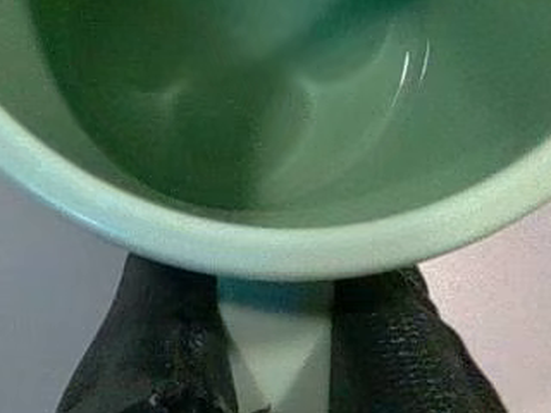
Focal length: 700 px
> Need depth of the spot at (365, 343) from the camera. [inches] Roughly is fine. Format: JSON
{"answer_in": 3}
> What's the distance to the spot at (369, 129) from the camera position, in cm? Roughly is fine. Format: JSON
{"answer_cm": 12}
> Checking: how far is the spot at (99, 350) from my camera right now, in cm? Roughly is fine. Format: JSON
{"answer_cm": 7}
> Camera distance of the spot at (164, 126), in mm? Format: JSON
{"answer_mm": 113}
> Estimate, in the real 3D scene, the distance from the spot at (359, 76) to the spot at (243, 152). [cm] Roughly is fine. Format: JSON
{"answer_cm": 3}
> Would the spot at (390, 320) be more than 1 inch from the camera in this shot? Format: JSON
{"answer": true}
